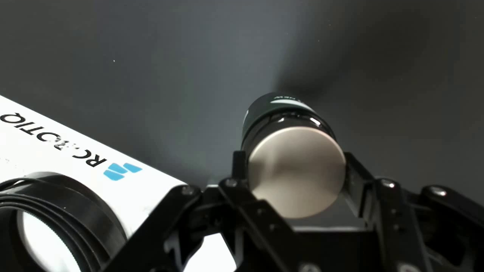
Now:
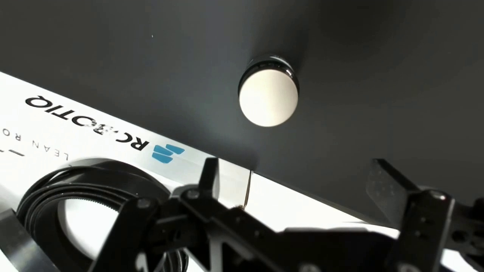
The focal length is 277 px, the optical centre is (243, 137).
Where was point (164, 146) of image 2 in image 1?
[121, 164]
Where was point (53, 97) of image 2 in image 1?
[28, 114]
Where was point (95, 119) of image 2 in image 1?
[61, 136]
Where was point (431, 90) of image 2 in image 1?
[385, 119]
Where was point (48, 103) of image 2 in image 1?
[21, 120]
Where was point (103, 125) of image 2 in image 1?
[66, 141]
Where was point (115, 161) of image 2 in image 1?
[62, 176]
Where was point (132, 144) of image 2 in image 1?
[88, 161]
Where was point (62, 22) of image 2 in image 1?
[38, 47]
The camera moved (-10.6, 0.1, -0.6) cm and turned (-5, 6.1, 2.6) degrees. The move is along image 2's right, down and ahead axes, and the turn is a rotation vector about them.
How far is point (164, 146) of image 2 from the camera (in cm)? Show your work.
In image 1: (121, 164)
Lens distortion: small
Corrected for the turn = (121, 164) rotated by (5, -6.1, -2.6) degrees = (86, 147)
Disparity in x = 86 - 164 = -78 px
Pixels from centre = 86 - 243 = -157 px
Depth = (focal length * move right - pixels from centre * move ahead) / disparity = (277 * (-10.6) - (-157) * (-0.6)) / (-78) = (-2936.2 - 94.2) / (-78) = -3030.4 / (-78) = 38.9 cm
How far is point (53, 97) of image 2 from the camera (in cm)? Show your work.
In image 1: (28, 114)
Lens distortion: small
Corrected for the turn = (28, 114) rotated by (5, -6.1, -2.6) degrees = (-28, 98)
Disparity in x = -28 - 53 = -81 px
Pixels from centre = -28 - 243 = -271 px
Depth = (focal length * move right - pixels from centre * move ahead) / disparity = (277 * (-10.6) - (-271) * (-0.6)) / (-81) = (-2936.2 - 162.6) / (-81) = -3098.8 / (-81) = 38.3 cm
